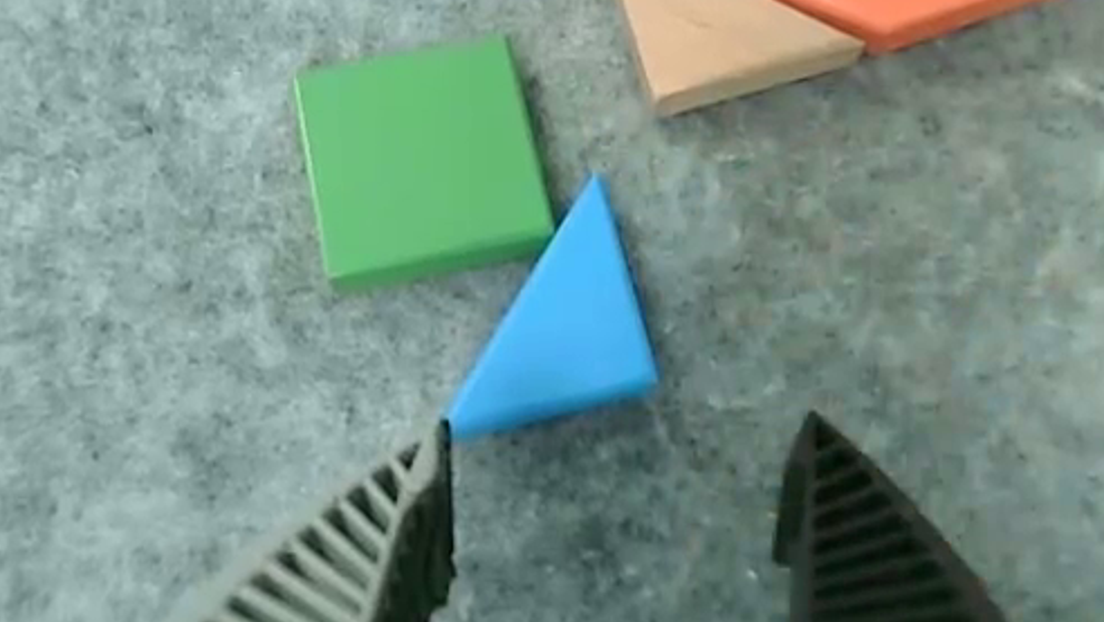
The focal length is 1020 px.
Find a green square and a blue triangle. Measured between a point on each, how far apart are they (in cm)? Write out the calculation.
Green square: at (425, 174), depth ≈ 14.0 cm
Blue triangle: at (568, 349), depth ≈ 13.2 cm
Gap in the image plane ≈ 3.1 cm
Depth gap = 14.0 - 13.2 = 0.8 cm
Distance = √(gap in the image plane² + depth gap²) = √(3.1² + 0.8²) = 3.2 cm
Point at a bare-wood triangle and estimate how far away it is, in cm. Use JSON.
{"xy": [714, 39], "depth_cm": 14.8}
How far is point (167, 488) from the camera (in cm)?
13.6
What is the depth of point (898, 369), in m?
0.145
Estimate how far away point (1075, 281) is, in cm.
15.0
